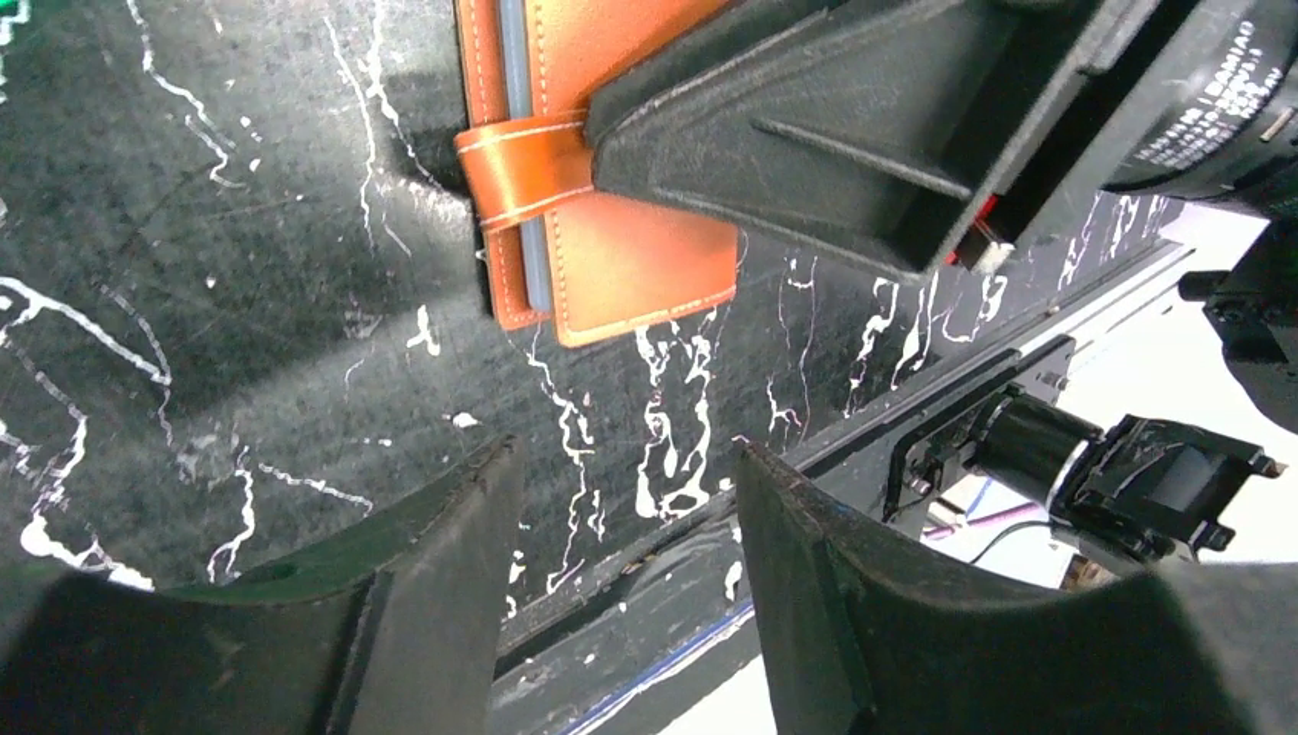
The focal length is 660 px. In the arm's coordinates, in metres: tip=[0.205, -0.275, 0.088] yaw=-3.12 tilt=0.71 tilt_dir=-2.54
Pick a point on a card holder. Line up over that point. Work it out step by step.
Card holder: at (642, 256)
Going straight down, the gripper lands at: (485, 333)
Error right in the picture: about 0.036 m
Error up in the picture: about 0.026 m
Picture right, in the arm's axes = (cos(yaw), sin(yaw)) = (cos(-3.12), sin(-3.12)) = (-1.000, -0.022)
Picture up, in the arm's axes = (-sin(yaw), cos(yaw)) = (0.022, -1.000)
Move = error right * picture right + error up * picture up = 0.036 * (-1.000, -0.022) + 0.026 * (0.022, -1.000) = (-0.035, -0.027) m
Target = tip + move = (0.205, -0.275) + (-0.035, -0.027) = (0.170, -0.302) m
Distance to move = sqrt((-0.035)^2 + (-0.027)^2) = 0.044 m
Lined up before the move (within 0.02 m)? 0.044 >= 0.02, so no
